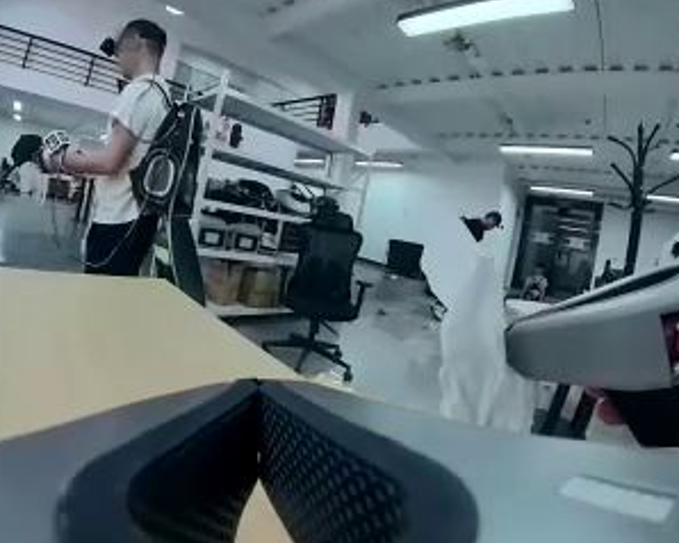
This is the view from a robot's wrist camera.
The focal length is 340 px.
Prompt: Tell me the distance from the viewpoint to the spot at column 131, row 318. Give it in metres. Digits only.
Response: 0.618

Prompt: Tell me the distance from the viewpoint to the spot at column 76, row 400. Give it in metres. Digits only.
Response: 0.335

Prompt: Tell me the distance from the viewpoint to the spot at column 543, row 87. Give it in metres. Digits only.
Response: 3.061

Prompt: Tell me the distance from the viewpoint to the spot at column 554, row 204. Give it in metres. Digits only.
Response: 5.901

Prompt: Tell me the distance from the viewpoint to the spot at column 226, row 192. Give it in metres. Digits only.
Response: 2.439

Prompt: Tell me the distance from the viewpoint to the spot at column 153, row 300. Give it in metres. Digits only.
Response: 0.758

